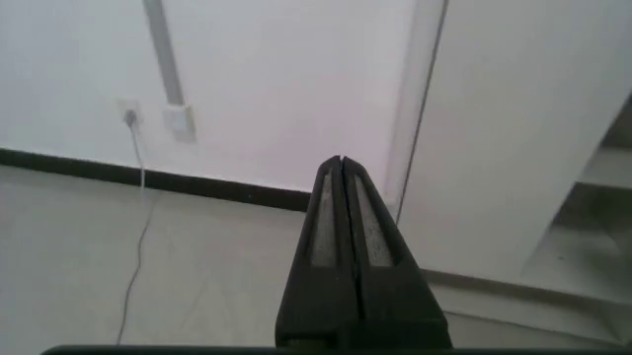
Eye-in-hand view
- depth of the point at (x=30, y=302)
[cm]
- Approx. 63.3 cm
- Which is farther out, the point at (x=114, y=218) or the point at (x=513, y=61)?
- The point at (x=114, y=218)
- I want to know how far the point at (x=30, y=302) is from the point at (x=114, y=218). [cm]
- Approx. 22.7 cm
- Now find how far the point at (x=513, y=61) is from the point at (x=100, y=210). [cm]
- Approx. 91.1 cm
